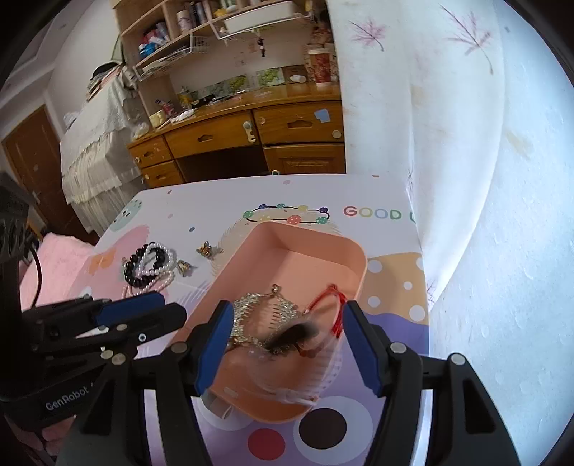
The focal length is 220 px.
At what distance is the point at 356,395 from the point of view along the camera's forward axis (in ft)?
0.496

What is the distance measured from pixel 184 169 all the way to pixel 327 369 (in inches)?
45.51

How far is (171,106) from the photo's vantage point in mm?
1072

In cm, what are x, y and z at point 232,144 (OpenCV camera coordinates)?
(-22.7, -42.2, 81.6)

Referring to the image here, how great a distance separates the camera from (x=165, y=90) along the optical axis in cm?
102.5

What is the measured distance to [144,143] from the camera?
34.84 inches

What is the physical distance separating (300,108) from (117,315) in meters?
0.751

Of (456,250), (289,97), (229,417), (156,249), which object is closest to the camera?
(229,417)

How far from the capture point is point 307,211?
0.313 m

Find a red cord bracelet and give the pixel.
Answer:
(332, 299)

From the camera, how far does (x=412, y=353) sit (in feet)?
0.221

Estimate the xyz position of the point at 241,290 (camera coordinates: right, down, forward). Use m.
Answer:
(-0.049, 0.046, 0.228)

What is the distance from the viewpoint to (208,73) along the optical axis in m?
0.990

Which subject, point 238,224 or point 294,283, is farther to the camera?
point 238,224

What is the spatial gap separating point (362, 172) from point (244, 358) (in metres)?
0.390

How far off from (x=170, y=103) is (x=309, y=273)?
4.917ft

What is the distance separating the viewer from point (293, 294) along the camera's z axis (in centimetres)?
22.7

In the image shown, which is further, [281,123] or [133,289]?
[281,123]
